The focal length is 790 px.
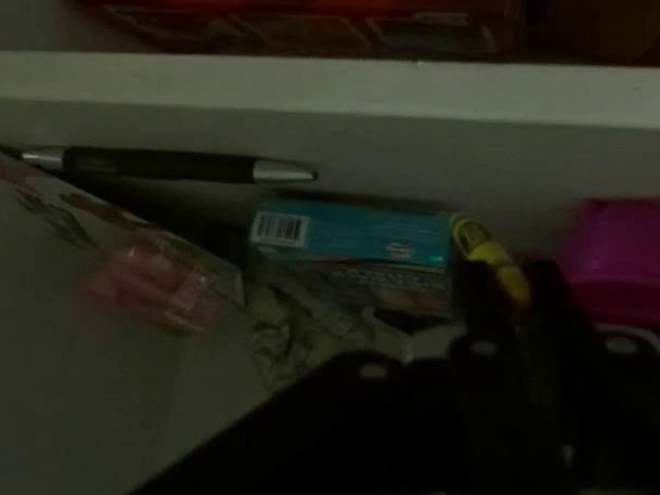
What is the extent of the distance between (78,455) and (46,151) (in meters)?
0.302

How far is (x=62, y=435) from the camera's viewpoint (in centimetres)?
56.0

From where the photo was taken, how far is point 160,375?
0.670 m

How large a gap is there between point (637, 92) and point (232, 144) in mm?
151

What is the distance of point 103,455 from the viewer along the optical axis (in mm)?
609

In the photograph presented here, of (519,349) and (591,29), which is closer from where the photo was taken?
(519,349)

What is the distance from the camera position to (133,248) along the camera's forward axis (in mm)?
377

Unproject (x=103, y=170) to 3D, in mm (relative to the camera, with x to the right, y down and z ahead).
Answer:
(-95, -33, 339)

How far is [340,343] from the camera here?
1.499ft

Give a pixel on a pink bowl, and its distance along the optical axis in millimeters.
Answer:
(639,265), 267 millimeters

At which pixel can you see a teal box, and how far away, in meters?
(349, 234), 0.325 meters

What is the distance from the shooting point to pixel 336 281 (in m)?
0.367

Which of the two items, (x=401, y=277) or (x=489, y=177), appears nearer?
(x=489, y=177)

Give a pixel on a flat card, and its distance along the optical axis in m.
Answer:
(77, 207), 0.384 m

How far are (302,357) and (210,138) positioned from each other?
0.623 feet

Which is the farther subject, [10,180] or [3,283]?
[3,283]

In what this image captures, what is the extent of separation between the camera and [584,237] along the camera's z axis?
283 mm

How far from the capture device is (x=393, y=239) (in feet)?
1.047

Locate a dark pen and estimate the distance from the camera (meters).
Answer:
(166, 165), 0.328 meters

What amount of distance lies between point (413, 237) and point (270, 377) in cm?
18.6

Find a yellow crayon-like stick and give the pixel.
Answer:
[497,265]

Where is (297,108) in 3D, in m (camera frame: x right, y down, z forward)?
(-0.011, -0.048, 0.271)
